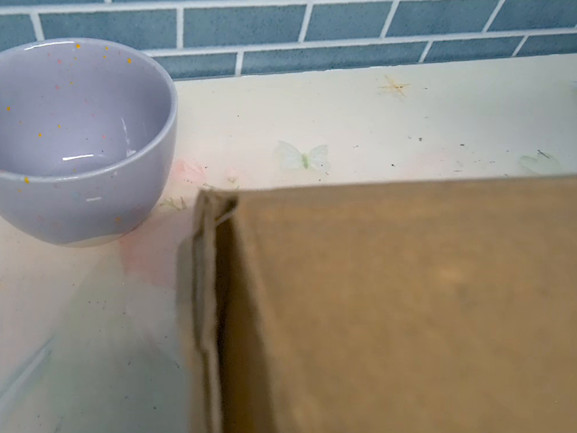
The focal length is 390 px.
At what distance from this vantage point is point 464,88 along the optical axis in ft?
1.429

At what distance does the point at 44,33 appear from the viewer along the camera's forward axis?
0.316m

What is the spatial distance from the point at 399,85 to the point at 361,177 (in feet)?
0.467

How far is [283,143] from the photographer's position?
1.075ft

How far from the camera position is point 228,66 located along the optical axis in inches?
16.17

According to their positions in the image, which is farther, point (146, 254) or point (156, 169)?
point (146, 254)

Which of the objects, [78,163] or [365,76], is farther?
[365,76]

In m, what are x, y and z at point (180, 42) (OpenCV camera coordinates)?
(-0.108, -0.158, 0.372)

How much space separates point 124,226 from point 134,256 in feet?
0.095

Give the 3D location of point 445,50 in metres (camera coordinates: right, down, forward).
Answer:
(0.171, -0.176, 0.506)

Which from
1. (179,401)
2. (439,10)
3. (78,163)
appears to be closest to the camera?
(179,401)

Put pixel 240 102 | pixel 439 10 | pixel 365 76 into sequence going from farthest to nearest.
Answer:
pixel 439 10, pixel 365 76, pixel 240 102

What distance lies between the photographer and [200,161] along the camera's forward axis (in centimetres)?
29.3

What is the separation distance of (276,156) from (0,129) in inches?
7.65

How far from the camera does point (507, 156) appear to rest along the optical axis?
373mm

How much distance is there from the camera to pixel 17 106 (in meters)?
0.215

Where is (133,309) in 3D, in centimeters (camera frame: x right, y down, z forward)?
(-8.8, 5.0, 20.5)

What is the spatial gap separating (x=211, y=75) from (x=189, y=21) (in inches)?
2.31

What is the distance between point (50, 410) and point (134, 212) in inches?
3.96

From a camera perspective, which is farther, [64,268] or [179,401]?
[64,268]

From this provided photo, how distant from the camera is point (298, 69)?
44.6 cm

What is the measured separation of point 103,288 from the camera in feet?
0.685

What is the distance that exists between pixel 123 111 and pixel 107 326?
0.432 ft
